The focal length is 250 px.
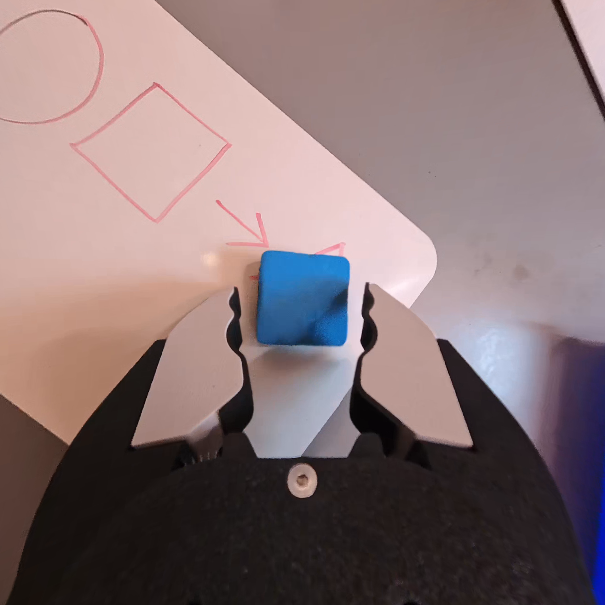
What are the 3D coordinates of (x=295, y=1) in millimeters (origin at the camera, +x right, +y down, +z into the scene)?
(-5, -205, 173)

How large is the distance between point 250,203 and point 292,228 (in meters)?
0.031

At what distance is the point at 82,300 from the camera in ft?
0.474

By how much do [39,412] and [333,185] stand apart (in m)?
0.215

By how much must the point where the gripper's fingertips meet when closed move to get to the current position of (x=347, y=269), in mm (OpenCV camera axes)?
(25, -10, -4)

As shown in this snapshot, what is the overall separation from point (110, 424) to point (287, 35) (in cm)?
23.8

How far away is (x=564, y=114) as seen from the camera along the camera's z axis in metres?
0.191

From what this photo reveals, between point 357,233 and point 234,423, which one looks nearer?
point 234,423

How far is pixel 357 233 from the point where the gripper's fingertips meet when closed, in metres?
0.056

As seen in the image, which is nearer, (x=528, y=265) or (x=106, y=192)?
(x=106, y=192)

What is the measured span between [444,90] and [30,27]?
265 millimetres

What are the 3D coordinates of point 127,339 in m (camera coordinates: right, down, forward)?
(-0.101, 0.021, 0.146)

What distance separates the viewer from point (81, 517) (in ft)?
0.157

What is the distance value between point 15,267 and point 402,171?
24.1 centimetres

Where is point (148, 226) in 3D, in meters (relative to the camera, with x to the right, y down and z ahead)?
(-0.092, -0.046, 0.151)

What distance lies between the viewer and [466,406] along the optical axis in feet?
0.221

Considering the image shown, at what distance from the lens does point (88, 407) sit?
0.141m

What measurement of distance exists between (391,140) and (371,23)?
86 millimetres

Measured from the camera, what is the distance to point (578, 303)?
18.2cm

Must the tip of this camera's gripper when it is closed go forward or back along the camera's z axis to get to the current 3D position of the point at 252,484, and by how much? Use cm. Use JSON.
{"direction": "back", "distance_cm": 9.5}

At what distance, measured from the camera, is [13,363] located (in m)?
0.139

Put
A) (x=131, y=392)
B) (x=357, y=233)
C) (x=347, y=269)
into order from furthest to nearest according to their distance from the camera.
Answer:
(x=357, y=233) → (x=347, y=269) → (x=131, y=392)

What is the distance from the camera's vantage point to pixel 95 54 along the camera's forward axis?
154 mm

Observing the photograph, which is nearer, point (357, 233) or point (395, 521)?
point (395, 521)

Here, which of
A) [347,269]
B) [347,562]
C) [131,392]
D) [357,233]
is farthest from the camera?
[357,233]

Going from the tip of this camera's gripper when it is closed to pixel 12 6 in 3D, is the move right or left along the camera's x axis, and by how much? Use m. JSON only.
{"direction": "left", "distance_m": 0.172}

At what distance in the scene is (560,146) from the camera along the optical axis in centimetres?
18.9
